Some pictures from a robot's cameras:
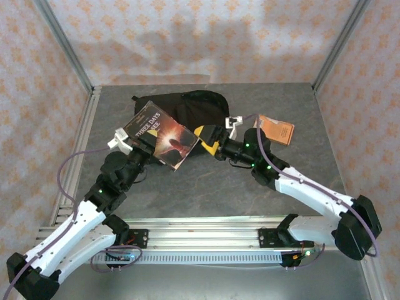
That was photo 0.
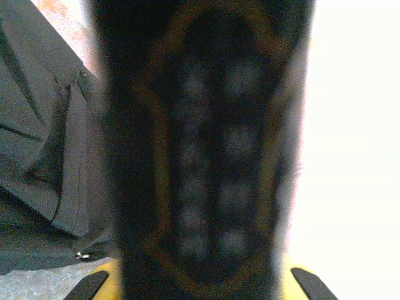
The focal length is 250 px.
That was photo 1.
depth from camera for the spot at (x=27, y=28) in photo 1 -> 11.4 inches
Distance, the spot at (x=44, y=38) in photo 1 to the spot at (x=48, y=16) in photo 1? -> 8.9 inches
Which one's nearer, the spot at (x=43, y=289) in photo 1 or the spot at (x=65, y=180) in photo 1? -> The spot at (x=65, y=180) in photo 1
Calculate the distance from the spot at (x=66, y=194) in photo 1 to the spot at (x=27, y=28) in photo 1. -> 8.1 inches
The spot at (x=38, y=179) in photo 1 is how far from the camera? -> 9.1 inches
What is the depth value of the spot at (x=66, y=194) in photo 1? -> 9.8 inches
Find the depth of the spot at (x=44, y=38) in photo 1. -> 12.6 inches
